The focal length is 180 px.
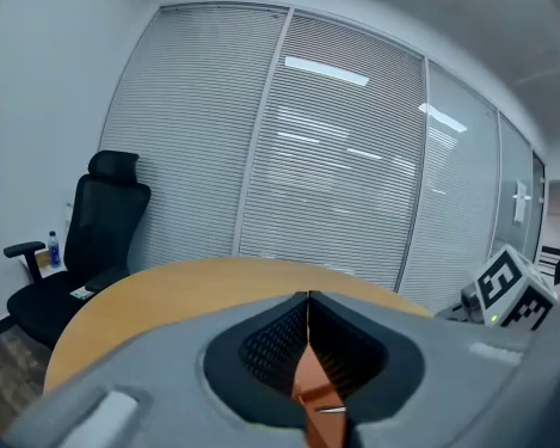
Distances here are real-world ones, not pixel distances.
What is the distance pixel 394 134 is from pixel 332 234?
78.6 cm

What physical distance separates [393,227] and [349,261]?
1.228 feet

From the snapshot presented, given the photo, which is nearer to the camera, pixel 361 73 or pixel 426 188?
pixel 361 73

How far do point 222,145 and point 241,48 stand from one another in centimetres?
67.8

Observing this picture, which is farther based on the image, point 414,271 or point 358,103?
point 414,271

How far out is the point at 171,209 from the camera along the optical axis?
1.036 m

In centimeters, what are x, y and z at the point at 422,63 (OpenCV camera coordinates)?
(108.4, -127.5, 82.4)

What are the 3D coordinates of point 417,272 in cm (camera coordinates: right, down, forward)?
(100.2, 39.5, 109.7)

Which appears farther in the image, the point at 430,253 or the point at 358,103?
the point at 430,253

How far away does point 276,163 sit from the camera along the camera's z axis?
97.6 cm

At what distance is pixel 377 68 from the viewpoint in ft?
2.812

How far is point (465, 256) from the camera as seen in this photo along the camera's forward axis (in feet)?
3.578

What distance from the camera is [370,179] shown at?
0.990 m

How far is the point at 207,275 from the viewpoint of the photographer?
65.3cm

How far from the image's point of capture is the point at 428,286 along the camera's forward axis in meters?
1.120

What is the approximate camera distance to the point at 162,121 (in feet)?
3.105

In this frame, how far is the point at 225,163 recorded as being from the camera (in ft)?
3.237

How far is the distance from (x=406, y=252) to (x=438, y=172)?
0.655 metres

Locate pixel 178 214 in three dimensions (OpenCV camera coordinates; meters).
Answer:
(-0.607, -0.047, 1.039)

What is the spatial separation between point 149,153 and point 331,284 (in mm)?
1255

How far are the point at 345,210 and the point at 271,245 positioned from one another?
482 millimetres
